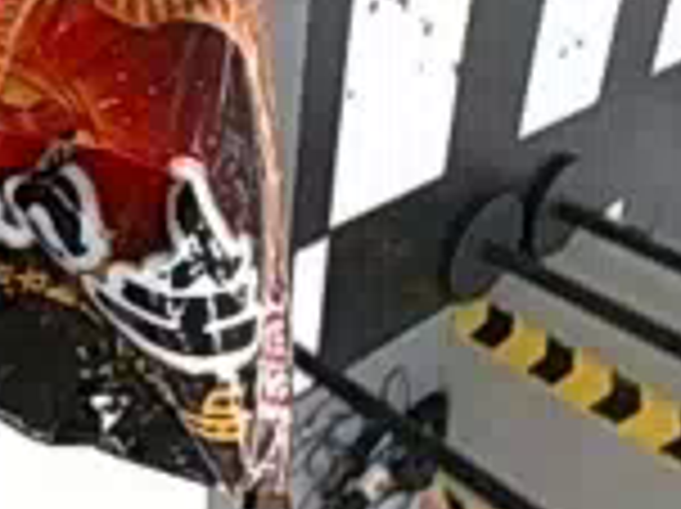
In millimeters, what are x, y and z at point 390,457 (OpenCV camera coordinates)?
(129, 548, 2744)

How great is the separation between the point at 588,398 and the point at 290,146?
3.680 feet

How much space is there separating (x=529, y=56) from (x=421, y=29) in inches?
19.50

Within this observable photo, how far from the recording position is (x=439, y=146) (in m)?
2.319

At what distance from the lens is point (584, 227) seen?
9.376 feet

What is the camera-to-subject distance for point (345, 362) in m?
2.435

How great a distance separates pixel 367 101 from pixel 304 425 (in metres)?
0.832

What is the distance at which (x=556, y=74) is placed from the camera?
2.602 metres

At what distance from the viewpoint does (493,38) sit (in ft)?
7.512

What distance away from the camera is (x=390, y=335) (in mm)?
2545

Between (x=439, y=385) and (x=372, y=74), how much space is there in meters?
1.176

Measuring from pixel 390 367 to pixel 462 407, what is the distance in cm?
35.6

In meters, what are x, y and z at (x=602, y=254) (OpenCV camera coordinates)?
(0.809, -0.006, 3.126)

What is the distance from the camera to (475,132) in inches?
95.46

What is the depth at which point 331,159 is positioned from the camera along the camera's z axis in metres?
2.025

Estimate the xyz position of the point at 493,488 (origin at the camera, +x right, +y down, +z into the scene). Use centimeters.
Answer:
(26.7, 41.2, 180.1)

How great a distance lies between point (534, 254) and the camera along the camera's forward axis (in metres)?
2.907
